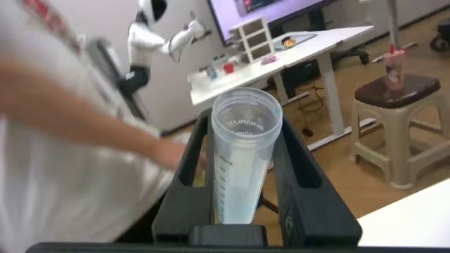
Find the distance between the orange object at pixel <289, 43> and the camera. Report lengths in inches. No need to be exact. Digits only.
67
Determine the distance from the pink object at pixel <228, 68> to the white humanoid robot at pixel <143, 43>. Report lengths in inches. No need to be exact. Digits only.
24
